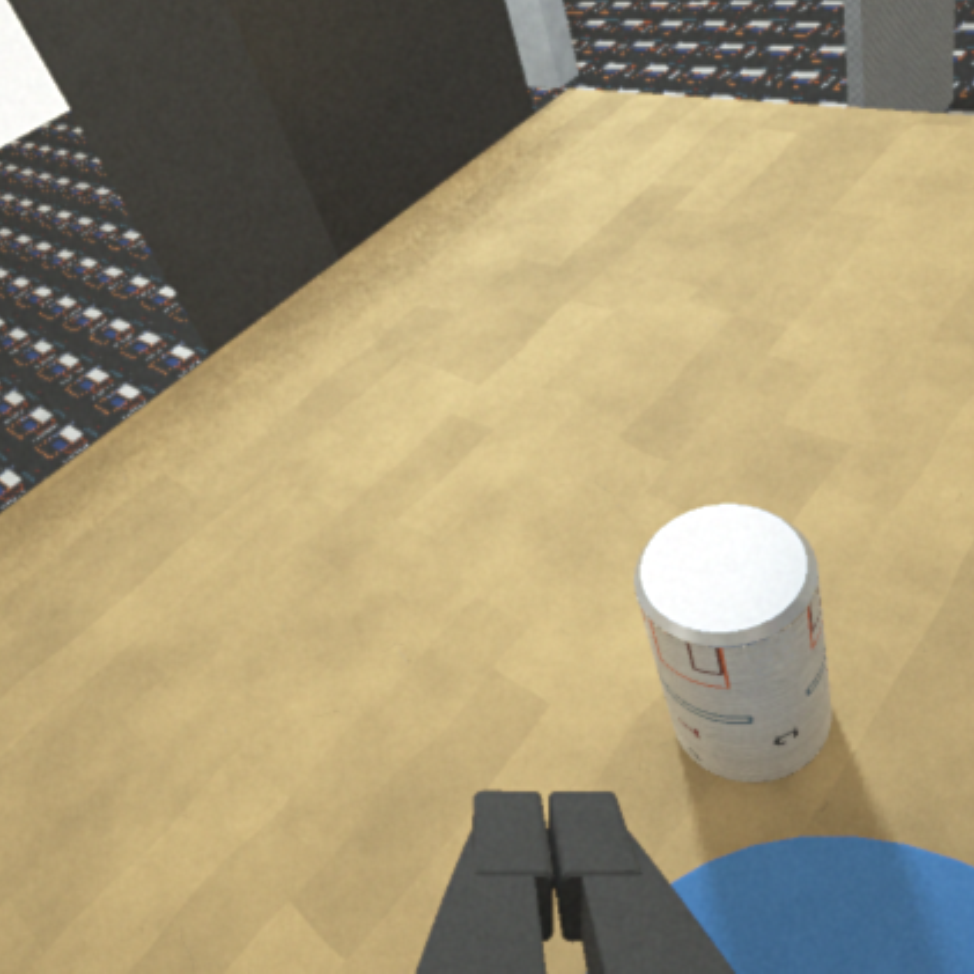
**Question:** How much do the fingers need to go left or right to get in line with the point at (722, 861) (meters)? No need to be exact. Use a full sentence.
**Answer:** For the fingers to line up with the point at (722, 861), the hand should shift 0.09 m right.

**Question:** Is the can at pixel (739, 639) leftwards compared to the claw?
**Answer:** no

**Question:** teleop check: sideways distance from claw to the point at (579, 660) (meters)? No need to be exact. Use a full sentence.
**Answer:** The side offset from the fingertips to the point at (579, 660) works out to 0.04 m right.

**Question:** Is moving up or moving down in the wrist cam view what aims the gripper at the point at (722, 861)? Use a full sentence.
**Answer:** Per the wrist feed, pointing the jaws at the point at (722, 861) needs a move down.

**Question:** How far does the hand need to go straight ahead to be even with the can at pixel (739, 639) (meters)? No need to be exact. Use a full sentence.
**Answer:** Only counting the approach direction, the can at pixel (739, 639) is forward of the fingertip plane by 0.22 m.

